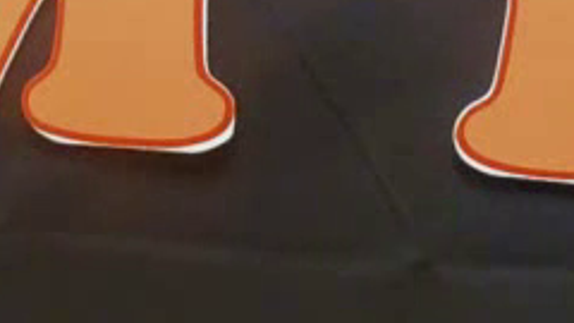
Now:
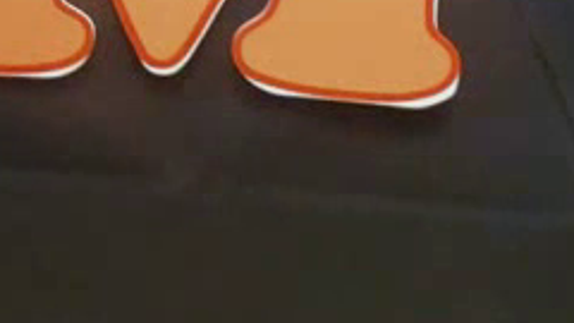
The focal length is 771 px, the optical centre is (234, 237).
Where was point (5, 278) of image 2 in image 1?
out of view
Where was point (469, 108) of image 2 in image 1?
[253, 151]
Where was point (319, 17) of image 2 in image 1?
[95, 70]
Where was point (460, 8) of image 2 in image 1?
[233, 52]
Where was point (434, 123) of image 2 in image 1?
[219, 167]
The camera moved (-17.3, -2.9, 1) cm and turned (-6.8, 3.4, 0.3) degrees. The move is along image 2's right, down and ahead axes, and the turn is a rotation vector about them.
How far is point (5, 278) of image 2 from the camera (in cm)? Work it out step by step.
In image 1: out of view, so can't triangulate
Depth by eye ~ 55.3 cm
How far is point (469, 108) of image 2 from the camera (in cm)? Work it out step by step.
In image 1: (253, 151)
Lens distortion: too large to triangulate
Depth by eye ~ 49.1 cm
